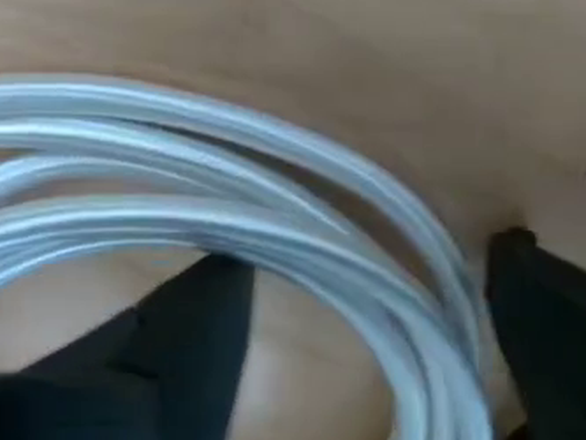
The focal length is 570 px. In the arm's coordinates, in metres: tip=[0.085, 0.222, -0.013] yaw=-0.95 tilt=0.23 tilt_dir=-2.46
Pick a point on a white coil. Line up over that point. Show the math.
White coil: pixel (398, 261)
Spot straight below the gripper: (367, 256)
Error right in the image ≈ 0.005 m
Error up in the image ≈ 0.007 m
Image right, in the arm's axes = (cos(yaw), sin(yaw)) = (cos(-0.95), sin(-0.95)) = (0.582, -0.813)
Image up, in the arm's axes = (-sin(yaw), cos(yaw)) = (0.813, 0.582)
Move = error right * image right + error up * image up = 0.005 * (0.582, -0.813) + 0.007 * (0.813, 0.582) = (0.009, 0.000) m
Target = tip + move = (0.085, 0.222) + (0.009, 0.000) = (0.094, 0.222) m
Length of the move = sqrt(0.009^2 + 0.000^2) = 0.009 m
Lined up before moving (within 0.02 m)? 0.009 < 0.02, so yes
